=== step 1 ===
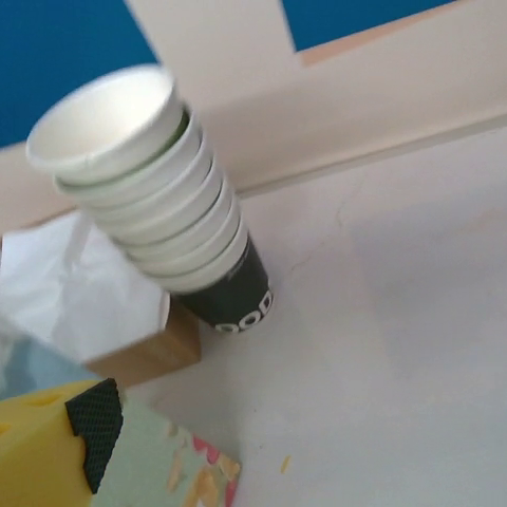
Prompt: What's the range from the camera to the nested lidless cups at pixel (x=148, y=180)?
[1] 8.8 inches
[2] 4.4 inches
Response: [1]

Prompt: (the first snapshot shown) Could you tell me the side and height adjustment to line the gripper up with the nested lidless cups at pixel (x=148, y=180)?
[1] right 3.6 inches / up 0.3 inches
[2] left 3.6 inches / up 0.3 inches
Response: [2]

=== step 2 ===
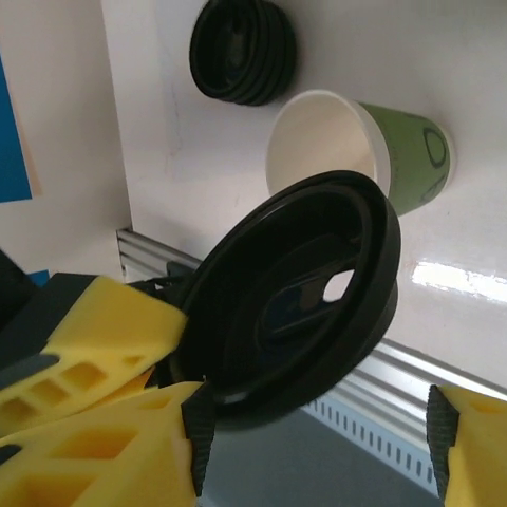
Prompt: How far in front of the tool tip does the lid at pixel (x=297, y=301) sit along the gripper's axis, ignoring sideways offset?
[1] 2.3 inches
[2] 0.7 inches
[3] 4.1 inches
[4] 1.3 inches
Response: [1]

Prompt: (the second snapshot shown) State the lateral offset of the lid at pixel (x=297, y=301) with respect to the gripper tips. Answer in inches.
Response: Left 0.3 inches.

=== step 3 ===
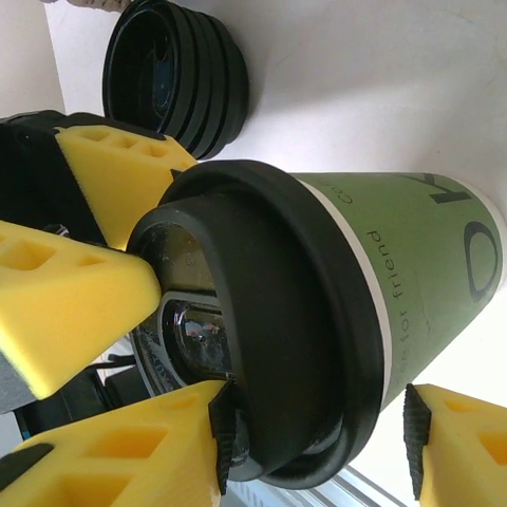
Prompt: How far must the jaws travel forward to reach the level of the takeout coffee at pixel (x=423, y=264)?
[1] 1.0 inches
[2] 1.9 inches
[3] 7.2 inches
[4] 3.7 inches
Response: [1]

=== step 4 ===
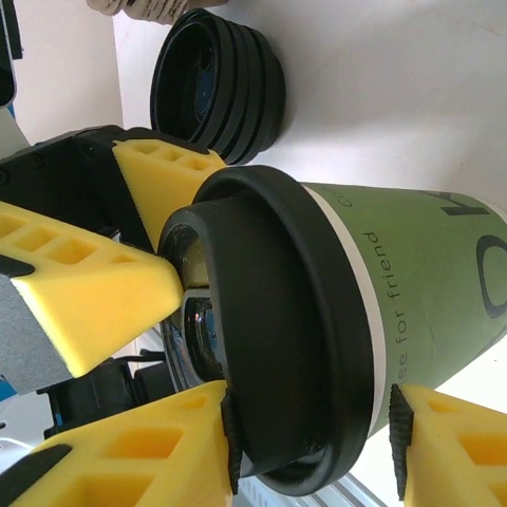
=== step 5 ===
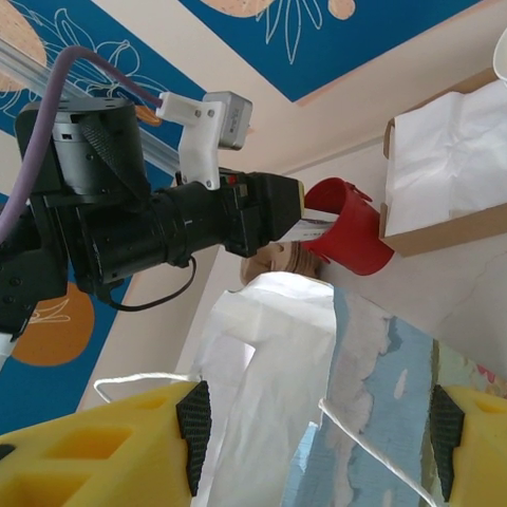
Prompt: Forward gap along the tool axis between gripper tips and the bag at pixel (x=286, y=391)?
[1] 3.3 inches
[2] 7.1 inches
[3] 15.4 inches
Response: [2]

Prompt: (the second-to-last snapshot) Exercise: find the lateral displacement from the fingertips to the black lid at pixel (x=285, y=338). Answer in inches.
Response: Left 0.3 inches.

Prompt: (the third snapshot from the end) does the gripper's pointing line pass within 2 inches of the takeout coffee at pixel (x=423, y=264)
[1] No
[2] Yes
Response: [2]

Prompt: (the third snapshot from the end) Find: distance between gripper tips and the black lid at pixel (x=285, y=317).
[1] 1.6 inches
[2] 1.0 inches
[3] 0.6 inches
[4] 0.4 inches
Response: [2]

